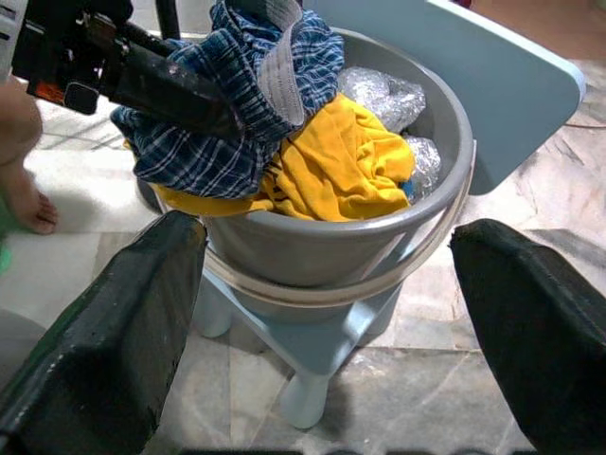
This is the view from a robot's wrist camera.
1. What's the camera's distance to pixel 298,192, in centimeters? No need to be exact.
Pixel 298,192 sits about 34 cm away.
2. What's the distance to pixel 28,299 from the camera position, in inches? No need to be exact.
I'd say 34 in.
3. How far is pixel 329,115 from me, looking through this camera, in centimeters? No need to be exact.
Close to 37 cm.
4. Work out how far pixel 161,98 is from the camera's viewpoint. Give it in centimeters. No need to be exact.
Its depth is about 20 cm.
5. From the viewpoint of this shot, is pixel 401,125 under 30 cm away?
No
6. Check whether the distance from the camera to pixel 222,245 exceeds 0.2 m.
Yes
